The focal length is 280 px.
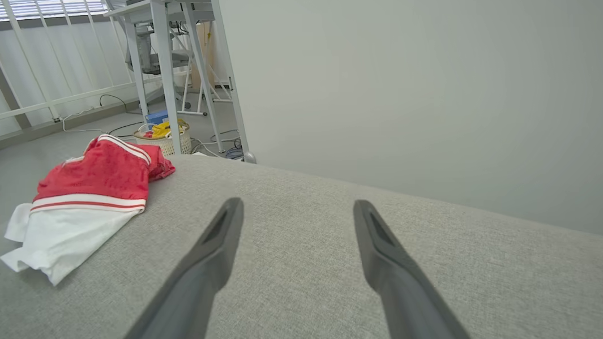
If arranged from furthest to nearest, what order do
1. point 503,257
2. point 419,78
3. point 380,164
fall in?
point 380,164 → point 419,78 → point 503,257

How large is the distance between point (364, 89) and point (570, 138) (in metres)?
0.312

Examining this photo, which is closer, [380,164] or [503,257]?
[503,257]

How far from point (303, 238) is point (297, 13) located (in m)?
0.460

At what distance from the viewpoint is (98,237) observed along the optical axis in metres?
0.273

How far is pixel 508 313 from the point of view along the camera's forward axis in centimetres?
17.6

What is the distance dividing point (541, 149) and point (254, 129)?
0.597 meters

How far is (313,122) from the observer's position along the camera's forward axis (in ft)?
2.065

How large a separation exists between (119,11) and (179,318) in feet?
5.889

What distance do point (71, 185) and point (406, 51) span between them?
505 mm

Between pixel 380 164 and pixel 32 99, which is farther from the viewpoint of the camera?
pixel 32 99

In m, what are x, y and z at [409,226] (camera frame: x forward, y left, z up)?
(0.268, -0.103, -0.055)

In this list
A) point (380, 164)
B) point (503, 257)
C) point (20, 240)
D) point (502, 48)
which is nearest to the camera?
point (503, 257)

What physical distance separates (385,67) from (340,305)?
0.422 metres

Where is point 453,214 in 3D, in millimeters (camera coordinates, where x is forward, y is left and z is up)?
(294, -159, -47)

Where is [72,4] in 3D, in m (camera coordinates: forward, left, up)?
(2.324, 2.023, 1.463)

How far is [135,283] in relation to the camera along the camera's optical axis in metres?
0.225

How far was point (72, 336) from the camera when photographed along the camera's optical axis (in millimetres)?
185

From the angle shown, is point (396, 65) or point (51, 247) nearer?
point (51, 247)

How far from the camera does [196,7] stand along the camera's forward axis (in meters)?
1.339

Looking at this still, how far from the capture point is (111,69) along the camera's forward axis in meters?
2.659

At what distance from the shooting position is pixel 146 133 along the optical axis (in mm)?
1515

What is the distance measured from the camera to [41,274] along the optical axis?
24.8 cm
